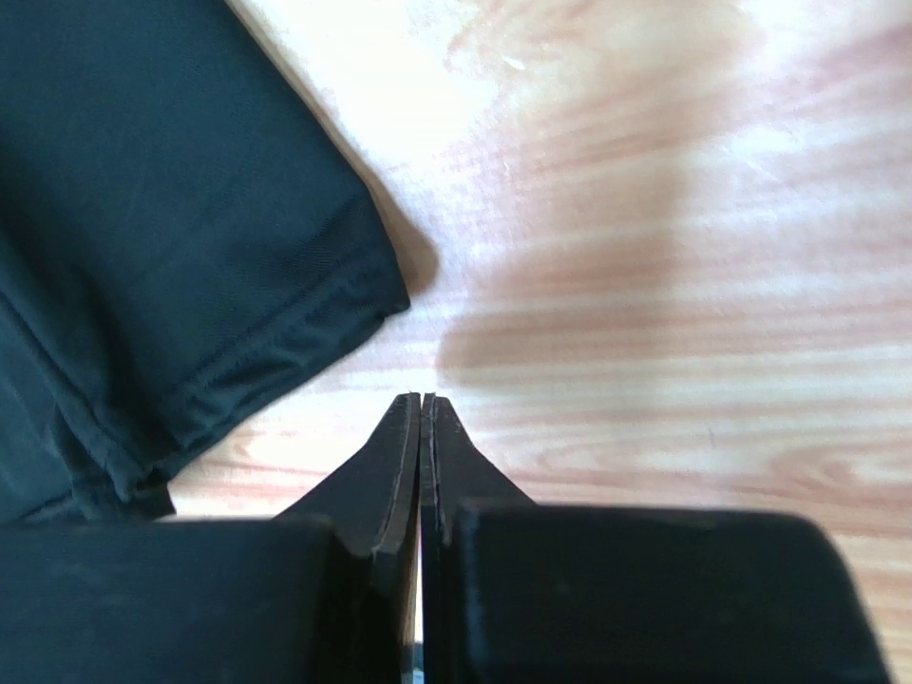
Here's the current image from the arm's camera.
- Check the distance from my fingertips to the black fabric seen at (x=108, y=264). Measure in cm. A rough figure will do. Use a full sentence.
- From the end effector fingertips to the black fabric seen at (x=108, y=264) it is 10 centimeters.
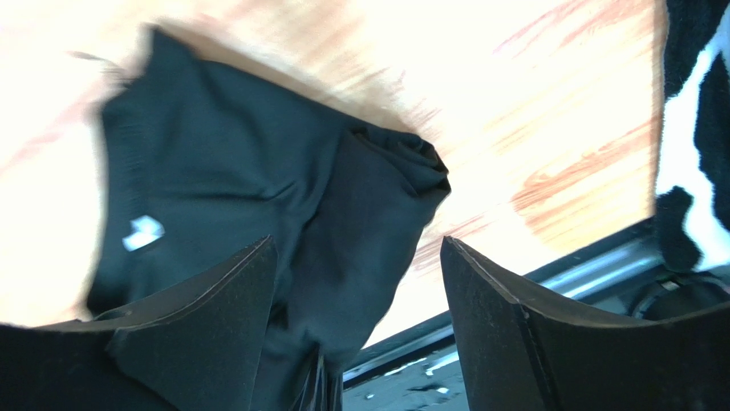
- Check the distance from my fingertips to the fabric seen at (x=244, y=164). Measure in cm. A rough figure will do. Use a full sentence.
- From the end effector fingertips to the fabric seen at (x=244, y=164) it is 11 centimeters.
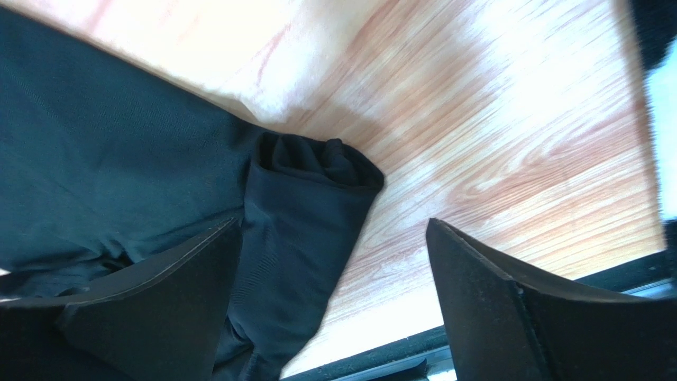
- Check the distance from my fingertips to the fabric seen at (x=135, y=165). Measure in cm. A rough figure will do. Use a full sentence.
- From the end effector fingertips to the fabric seen at (x=135, y=165) it is 13 centimeters.
